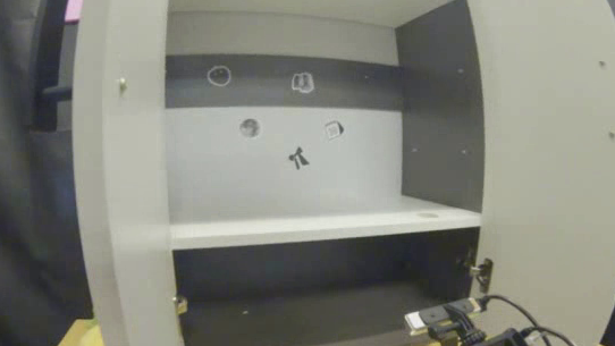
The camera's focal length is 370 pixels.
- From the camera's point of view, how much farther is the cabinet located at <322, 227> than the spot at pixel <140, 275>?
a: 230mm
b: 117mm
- a: 230mm
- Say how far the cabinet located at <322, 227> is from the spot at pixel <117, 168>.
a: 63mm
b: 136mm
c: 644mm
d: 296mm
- d: 296mm
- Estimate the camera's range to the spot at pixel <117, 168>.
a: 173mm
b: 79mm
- a: 173mm
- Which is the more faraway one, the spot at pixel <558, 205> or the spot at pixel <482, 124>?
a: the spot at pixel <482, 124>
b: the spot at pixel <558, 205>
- a: the spot at pixel <482, 124>
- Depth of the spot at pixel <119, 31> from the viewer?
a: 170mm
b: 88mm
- a: 170mm
